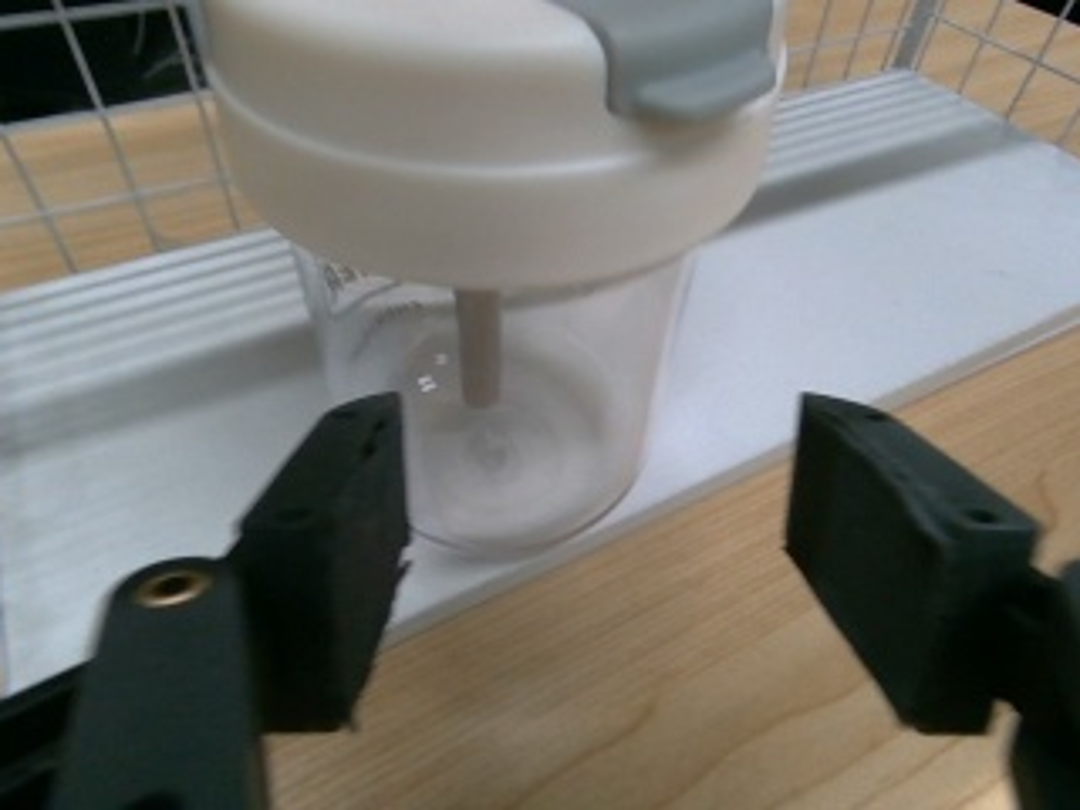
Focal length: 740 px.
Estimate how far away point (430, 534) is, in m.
0.16
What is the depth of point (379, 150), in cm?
8.3
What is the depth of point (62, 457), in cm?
18.0
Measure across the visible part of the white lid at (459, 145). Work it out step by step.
Actual size: about 7.1 cm
Edges: (231, 145), (764, 145)
Apparent size = 764 - 231 = 533 px
